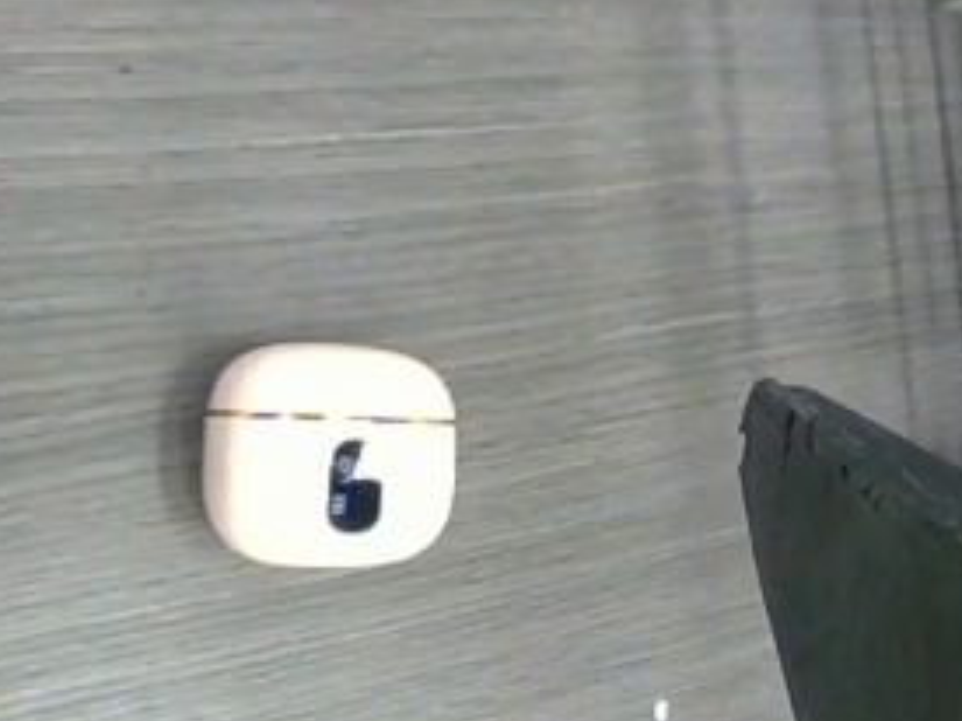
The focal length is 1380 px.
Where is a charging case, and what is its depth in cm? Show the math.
Location: (327, 470)
Edge pixels: (204, 455), (456, 455)
Size in the image = 456 - 204 = 252 px
Actual size: about 5.2 cm
Distance = focal length * actual size / size in the image = 1380 * 5.2 / 252 = 28.5 cm
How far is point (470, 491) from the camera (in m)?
0.310
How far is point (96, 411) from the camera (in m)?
0.274
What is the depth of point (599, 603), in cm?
32.3
